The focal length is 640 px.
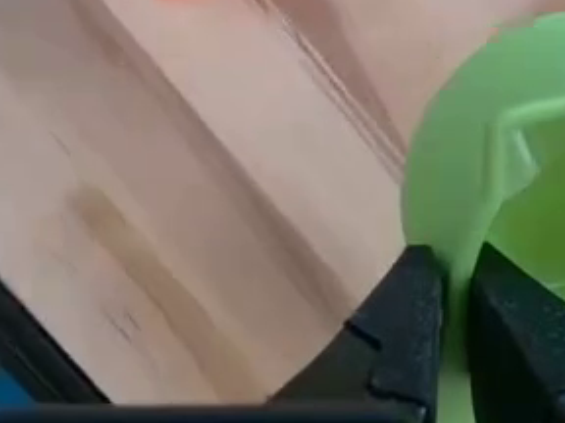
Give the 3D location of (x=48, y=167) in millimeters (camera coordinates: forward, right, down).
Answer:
(236, -80, -16)

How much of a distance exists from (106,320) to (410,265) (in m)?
0.17

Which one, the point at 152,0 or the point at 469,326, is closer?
the point at 469,326

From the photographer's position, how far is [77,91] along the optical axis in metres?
0.23

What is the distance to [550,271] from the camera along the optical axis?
0.14m

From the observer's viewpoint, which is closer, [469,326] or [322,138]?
[469,326]

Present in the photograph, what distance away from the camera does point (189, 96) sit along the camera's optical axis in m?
0.22

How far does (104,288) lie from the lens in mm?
242

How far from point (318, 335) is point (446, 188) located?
0.439 ft

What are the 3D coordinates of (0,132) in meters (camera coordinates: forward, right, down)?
(0.236, -0.095, -0.028)

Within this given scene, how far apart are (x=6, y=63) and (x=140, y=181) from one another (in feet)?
0.20

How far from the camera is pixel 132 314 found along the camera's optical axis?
242 millimetres

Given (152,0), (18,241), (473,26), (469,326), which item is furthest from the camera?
(18,241)

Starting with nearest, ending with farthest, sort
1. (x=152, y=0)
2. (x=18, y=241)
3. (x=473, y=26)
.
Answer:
(x=473, y=26) → (x=152, y=0) → (x=18, y=241)

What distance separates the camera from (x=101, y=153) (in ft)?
0.76

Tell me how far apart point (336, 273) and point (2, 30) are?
140 millimetres

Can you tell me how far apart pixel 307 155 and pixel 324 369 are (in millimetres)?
154

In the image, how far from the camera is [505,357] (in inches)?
2.74

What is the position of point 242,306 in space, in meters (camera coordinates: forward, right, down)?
(0.233, -0.013, 0.033)

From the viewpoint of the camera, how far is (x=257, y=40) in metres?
0.21

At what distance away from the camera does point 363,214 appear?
0.710 feet

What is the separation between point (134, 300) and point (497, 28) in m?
0.16

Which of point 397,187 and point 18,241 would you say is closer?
point 397,187
